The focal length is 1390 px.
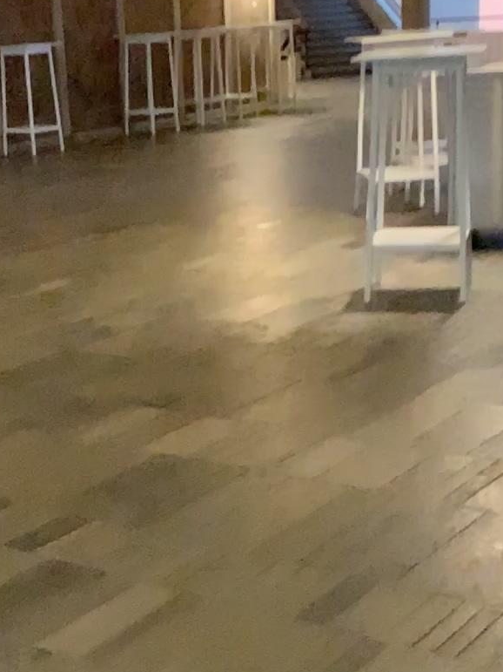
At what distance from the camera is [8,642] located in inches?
131

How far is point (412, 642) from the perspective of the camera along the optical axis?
3300 mm

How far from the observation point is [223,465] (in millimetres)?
4592

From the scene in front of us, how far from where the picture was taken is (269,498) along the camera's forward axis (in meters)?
4.29
